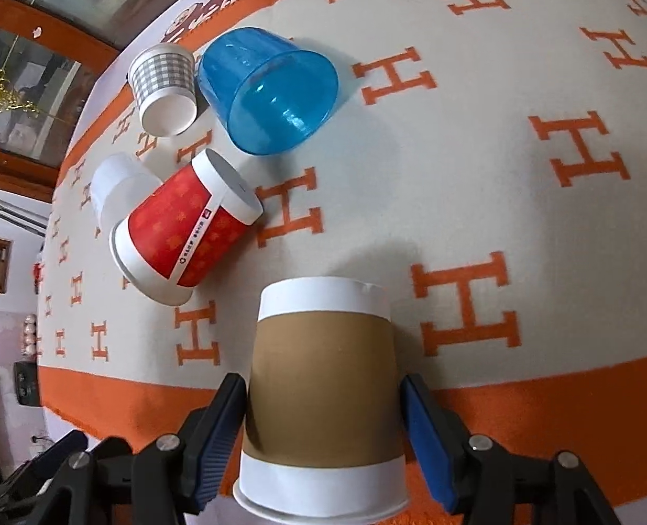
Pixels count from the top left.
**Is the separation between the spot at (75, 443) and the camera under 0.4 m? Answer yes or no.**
Yes.

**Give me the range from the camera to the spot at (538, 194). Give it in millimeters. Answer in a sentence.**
The range from the camera to the spot at (538, 194) is 126 mm.

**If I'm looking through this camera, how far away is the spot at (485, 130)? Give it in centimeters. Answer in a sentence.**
From where the picture was taken, the spot at (485, 130) is about 14.3 cm away.

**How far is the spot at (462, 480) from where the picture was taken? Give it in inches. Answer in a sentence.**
Relative to the camera, the spot at (462, 480) sits at a depth of 2.4 in.

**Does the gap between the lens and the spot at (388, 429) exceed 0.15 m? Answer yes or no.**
No.

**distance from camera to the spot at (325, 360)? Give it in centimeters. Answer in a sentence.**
From the viewpoint of this photo, the spot at (325, 360) is 9.8 cm away.

